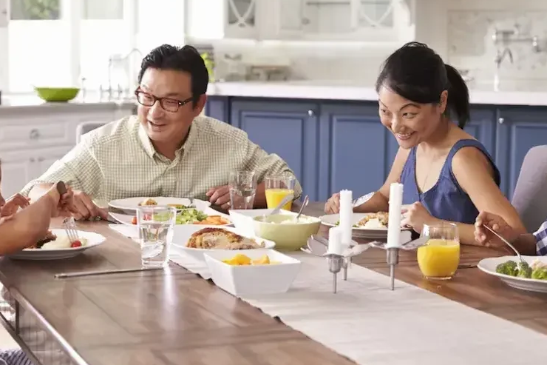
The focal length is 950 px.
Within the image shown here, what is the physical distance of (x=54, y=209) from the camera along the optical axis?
79.3 inches

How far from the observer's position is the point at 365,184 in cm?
545

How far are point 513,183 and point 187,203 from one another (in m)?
2.76

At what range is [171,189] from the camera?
287 centimetres

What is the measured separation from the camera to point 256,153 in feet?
9.92

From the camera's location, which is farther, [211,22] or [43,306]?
[211,22]

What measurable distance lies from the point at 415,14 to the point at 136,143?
13.0 feet

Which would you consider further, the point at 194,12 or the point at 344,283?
the point at 194,12

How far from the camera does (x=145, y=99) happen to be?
9.05 ft

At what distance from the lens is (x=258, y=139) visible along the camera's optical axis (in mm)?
5735

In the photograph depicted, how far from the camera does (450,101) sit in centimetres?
264

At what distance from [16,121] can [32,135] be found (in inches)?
5.6

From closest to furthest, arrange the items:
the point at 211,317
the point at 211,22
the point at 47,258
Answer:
the point at 211,317
the point at 47,258
the point at 211,22

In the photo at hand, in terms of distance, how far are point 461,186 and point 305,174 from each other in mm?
3217

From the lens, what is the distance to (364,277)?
1.87 metres

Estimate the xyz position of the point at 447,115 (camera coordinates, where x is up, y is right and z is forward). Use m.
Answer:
(0.19, 0.48, 2.62)

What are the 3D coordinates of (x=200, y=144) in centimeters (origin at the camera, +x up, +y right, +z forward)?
(12, -23, 294)

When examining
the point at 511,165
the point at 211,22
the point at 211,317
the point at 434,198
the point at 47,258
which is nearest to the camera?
the point at 211,317

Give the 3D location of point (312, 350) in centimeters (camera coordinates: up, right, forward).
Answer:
(-24, 6, 136)

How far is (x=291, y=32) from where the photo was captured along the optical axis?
6.58 m

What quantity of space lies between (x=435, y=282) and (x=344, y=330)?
1.37 feet

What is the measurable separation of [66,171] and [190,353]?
1524 millimetres

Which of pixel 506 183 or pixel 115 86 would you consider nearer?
pixel 506 183
